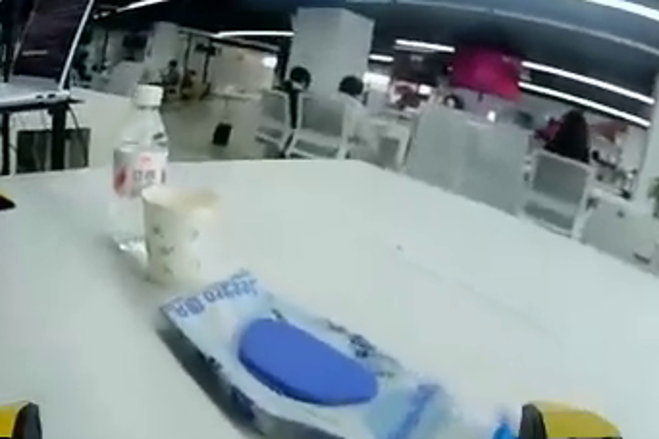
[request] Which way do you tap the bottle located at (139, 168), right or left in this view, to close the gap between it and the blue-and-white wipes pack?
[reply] Right
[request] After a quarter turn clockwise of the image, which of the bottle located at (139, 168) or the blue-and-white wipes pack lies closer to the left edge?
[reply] The blue-and-white wipes pack
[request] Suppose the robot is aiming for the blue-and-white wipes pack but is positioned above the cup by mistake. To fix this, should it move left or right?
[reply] Right
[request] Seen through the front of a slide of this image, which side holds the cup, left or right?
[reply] Left
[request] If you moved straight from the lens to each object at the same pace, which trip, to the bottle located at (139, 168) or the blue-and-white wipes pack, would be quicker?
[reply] The blue-and-white wipes pack
